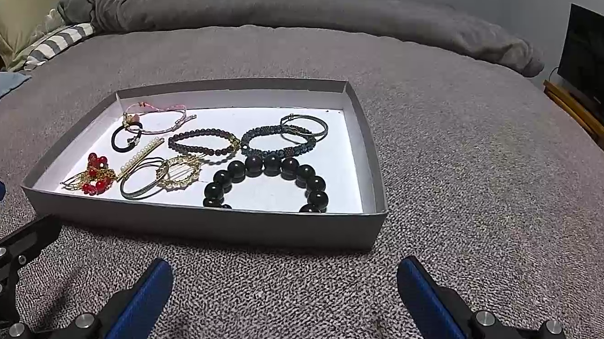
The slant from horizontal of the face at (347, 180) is 2°.
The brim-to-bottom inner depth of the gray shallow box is 3.0 centimeters.
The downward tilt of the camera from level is 39°.
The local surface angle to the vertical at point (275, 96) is 7°.
